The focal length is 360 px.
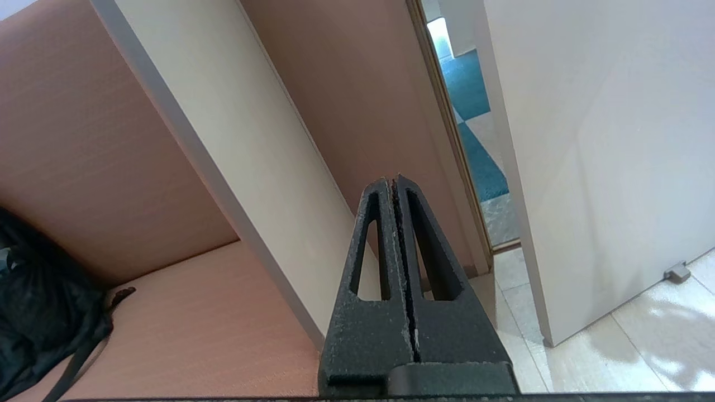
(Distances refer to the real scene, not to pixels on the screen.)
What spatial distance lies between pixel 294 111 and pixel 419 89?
0.297 metres

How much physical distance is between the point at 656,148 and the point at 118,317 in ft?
4.151

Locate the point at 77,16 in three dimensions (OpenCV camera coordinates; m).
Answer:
(-0.532, -0.355, 0.681)

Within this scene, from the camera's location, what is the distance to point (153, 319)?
82.6 cm

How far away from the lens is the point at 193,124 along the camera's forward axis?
16.79 inches

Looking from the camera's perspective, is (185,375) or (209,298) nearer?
(185,375)

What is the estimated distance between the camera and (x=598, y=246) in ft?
2.543

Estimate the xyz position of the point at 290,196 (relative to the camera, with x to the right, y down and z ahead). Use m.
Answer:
(-0.114, -0.013, 0.604)

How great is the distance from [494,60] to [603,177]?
349mm

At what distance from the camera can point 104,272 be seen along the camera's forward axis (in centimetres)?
104.6

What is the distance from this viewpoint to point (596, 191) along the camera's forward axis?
719 mm

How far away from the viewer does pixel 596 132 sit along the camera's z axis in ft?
2.185

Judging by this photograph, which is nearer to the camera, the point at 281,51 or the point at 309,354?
the point at 309,354

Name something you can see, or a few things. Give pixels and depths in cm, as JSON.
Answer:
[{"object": "black bag", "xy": [39, 312], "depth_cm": 84.8}, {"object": "orange-brown seat", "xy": [168, 324], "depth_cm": 77.9}]

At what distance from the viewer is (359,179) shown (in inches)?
37.13

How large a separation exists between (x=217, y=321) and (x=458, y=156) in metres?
0.675

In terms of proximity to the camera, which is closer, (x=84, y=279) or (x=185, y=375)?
(x=185, y=375)

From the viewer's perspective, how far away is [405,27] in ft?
2.647
